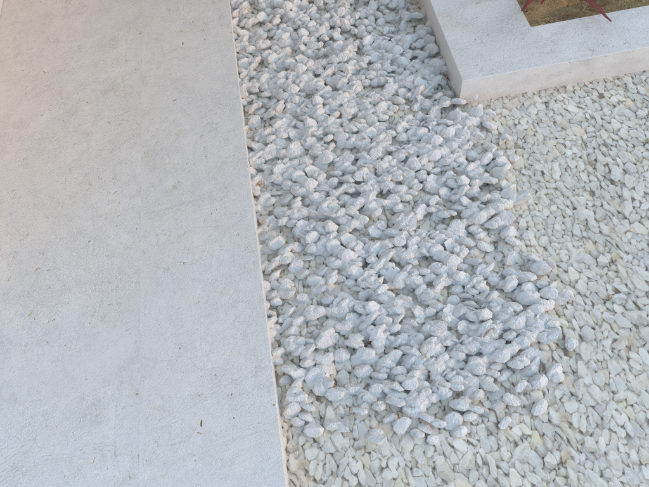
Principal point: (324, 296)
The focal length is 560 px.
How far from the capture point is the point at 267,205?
2.00 m

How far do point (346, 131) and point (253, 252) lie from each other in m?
0.63

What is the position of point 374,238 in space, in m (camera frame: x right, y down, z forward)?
(0.17, -0.20, 1.90)

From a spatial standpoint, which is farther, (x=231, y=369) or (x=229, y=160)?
(x=229, y=160)

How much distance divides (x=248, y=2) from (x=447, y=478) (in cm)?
219

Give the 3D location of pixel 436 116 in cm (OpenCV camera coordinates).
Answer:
(43, -69, 214)

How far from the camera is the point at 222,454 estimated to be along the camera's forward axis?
1.54m

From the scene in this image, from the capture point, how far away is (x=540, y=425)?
155cm

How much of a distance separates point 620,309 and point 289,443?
42.3 inches

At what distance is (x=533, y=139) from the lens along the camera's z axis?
2044mm

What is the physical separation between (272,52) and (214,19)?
0.34 metres

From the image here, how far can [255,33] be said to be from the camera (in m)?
2.45

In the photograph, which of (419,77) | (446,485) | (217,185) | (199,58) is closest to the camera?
(446,485)

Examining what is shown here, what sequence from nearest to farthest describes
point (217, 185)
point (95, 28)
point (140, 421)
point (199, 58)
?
1. point (140, 421)
2. point (217, 185)
3. point (199, 58)
4. point (95, 28)

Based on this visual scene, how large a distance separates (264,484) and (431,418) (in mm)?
488

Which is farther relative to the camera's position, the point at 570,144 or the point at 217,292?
the point at 570,144

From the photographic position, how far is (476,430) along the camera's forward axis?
1.56m

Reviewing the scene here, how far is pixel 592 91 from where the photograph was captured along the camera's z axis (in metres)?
2.13

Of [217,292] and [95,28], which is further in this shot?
[95,28]

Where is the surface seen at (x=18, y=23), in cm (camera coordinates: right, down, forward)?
(-142, -126, 259)

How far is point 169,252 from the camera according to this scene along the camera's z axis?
74.3 inches

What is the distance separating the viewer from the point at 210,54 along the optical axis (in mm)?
2356

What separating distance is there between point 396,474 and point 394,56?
164cm
